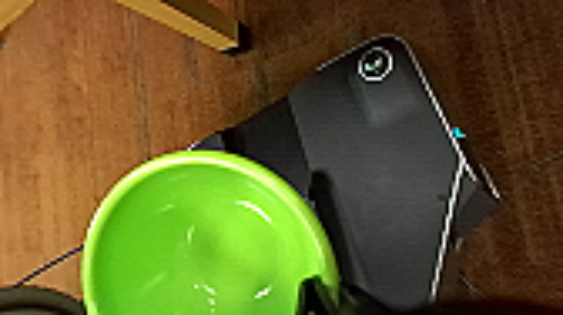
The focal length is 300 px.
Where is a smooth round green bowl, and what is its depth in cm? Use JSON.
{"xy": [206, 242], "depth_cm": 16.6}
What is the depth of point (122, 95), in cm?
130.7
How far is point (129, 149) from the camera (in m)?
1.282
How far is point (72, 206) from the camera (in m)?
1.516
